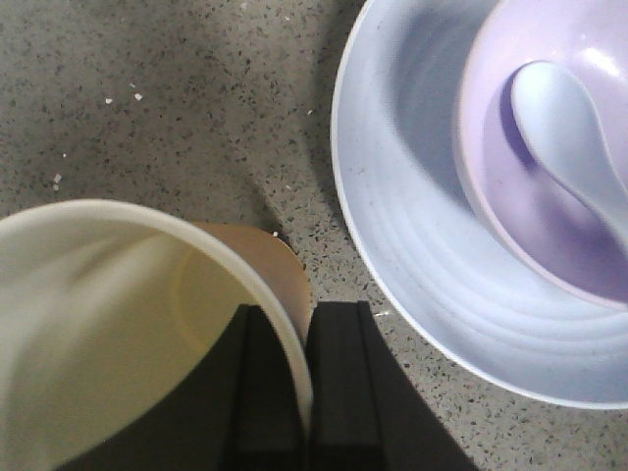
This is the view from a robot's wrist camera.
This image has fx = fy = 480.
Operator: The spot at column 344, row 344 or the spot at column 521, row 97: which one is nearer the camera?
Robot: The spot at column 344, row 344 is closer to the camera.
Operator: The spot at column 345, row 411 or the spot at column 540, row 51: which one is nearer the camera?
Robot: The spot at column 345, row 411 is closer to the camera.
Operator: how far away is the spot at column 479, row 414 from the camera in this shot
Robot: Estimated at 23.4 centimeters.
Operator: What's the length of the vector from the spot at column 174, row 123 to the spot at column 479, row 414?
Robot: Just about 20.4 centimeters.
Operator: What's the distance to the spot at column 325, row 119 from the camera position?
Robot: About 23.6 centimeters.
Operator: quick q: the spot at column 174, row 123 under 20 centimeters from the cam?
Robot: no
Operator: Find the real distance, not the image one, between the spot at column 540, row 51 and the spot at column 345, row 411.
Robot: About 21.3 centimeters apart.
